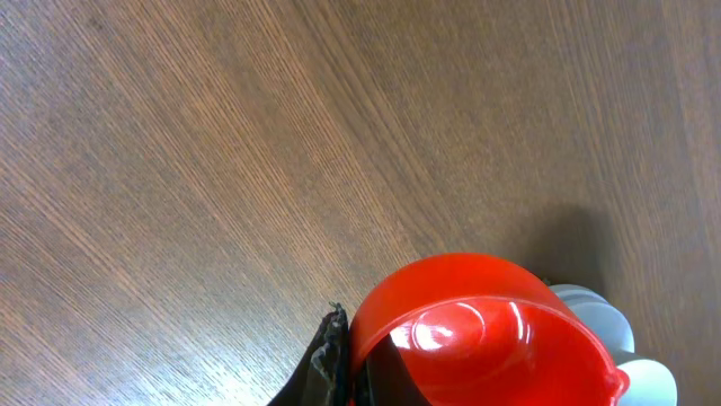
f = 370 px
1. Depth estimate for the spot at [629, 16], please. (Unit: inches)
11.3
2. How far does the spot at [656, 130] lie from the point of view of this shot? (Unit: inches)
12.8
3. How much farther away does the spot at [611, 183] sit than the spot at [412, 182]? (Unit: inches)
2.4
